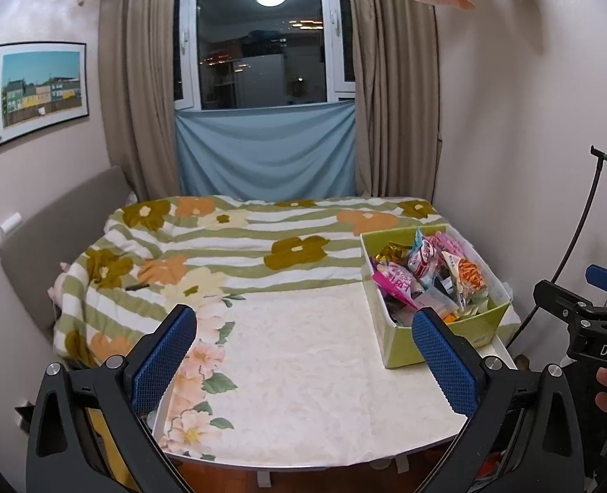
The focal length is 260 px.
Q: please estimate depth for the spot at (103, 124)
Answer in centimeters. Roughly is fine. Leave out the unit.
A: 119
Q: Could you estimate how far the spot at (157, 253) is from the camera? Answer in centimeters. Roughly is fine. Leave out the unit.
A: 111
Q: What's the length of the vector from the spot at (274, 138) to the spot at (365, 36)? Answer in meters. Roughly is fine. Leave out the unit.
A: 0.87
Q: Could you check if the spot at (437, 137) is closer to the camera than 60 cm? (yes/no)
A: no
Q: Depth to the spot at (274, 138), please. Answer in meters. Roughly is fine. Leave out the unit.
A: 1.57
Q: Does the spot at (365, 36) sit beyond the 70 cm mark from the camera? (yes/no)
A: yes
